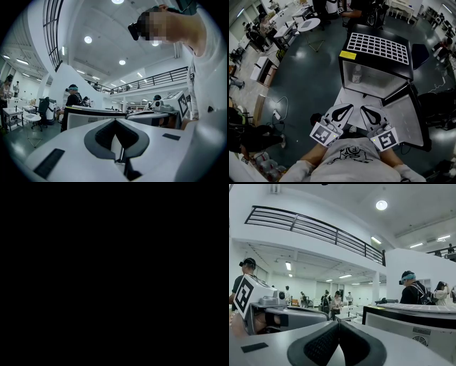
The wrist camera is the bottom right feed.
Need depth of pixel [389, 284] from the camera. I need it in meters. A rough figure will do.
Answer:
Around 3.81 m.
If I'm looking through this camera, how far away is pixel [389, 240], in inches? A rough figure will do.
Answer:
I'd estimate 211 in.
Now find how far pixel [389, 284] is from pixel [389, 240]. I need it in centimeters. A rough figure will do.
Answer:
Somewhere around 355 cm.
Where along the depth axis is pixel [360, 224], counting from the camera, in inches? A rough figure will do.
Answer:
Around 161 in.
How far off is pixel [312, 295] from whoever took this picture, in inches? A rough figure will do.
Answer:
Pixel [312, 295] sits about 272 in away.
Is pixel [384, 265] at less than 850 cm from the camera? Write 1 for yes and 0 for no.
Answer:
1
